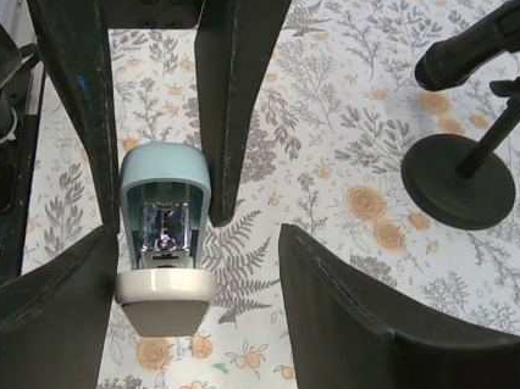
Question: what sideways move puts the gripper in line with the round-based stand at (476,201)? No need to be exact.
Answer: 27cm right, approximately.

Question: Looking down the gripper's axis, how far ahead of the tips is the round-based stand at (476,201)? No need to be exact.
Answer: About 20cm along the axis.

